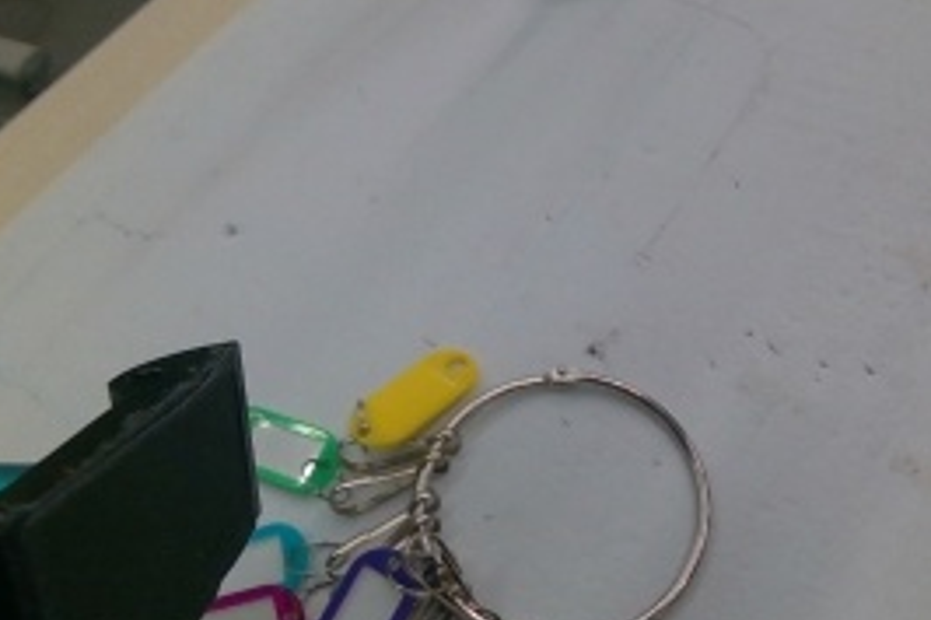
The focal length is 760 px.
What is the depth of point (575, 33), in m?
0.332
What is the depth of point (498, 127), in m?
0.312
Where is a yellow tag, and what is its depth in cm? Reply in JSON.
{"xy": [432, 383], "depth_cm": 25.2}
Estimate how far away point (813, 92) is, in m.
0.302
